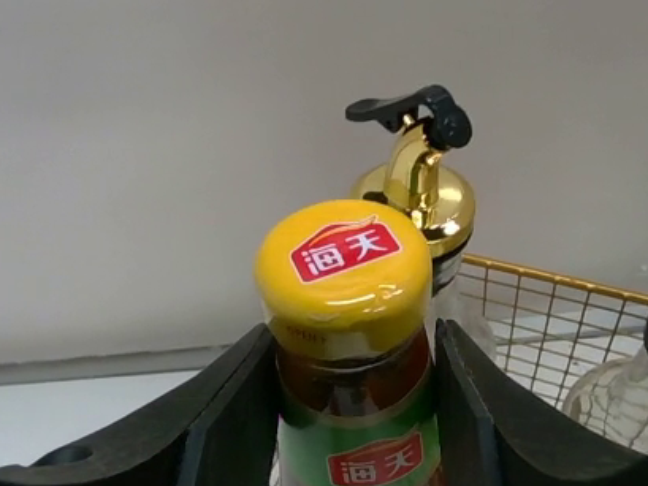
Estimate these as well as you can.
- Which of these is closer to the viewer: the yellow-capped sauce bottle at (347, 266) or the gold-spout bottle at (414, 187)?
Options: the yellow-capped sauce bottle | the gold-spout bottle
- the yellow-capped sauce bottle
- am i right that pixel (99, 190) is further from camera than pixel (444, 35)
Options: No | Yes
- Yes
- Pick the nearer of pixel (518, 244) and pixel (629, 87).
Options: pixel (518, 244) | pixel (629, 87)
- pixel (629, 87)
